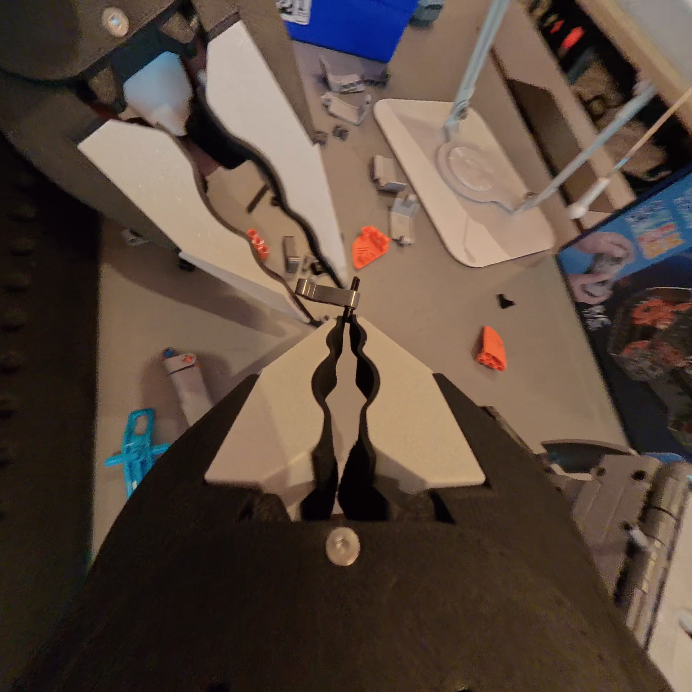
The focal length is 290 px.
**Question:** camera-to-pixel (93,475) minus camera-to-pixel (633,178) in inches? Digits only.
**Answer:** -68.5

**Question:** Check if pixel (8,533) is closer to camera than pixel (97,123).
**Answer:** No.

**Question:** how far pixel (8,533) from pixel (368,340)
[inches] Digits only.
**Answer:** 6.8

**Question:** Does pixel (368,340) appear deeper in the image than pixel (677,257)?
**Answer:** No.

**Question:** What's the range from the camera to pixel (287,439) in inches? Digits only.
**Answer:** 2.9

